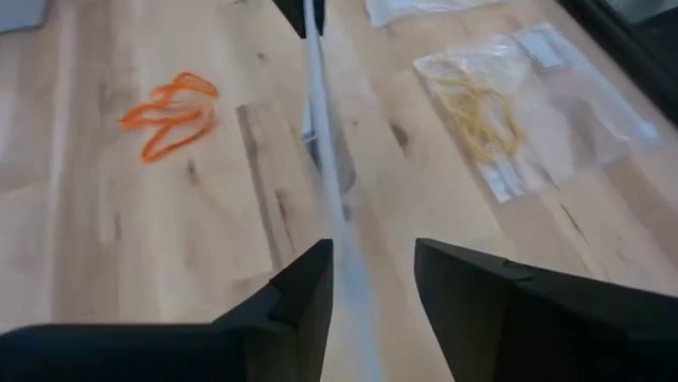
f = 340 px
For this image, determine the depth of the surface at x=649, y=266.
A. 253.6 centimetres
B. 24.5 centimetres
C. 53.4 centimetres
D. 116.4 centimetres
B. 24.5 centimetres
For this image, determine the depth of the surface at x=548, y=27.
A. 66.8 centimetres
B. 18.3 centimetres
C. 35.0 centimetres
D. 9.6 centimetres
C. 35.0 centimetres
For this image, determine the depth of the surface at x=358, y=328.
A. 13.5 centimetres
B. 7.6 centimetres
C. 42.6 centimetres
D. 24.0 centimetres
D. 24.0 centimetres
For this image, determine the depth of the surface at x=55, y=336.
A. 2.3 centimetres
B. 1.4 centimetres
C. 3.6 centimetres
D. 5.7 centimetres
C. 3.6 centimetres
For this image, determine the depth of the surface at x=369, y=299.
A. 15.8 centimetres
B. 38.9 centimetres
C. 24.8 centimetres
C. 24.8 centimetres
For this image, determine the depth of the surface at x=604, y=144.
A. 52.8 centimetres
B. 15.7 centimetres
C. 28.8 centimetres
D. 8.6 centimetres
C. 28.8 centimetres
